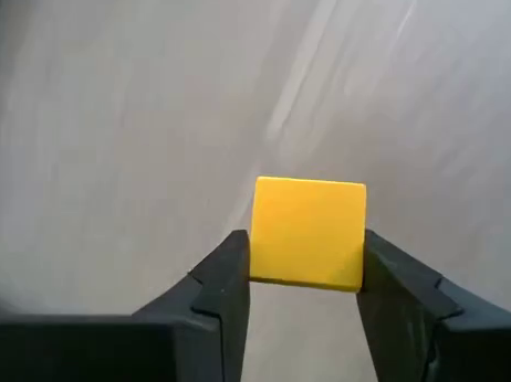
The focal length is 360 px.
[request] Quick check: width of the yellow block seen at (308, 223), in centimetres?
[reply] 2.8 centimetres
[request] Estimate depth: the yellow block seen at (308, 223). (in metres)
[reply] 0.091 metres
